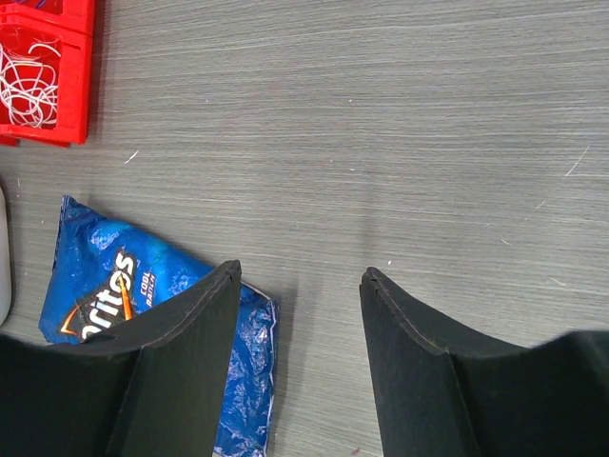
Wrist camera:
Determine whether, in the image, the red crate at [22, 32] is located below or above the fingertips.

above

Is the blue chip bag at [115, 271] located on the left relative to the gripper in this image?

yes

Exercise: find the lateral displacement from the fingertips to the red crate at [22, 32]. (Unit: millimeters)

left 301 mm

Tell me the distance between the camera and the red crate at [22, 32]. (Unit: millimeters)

about 394 mm

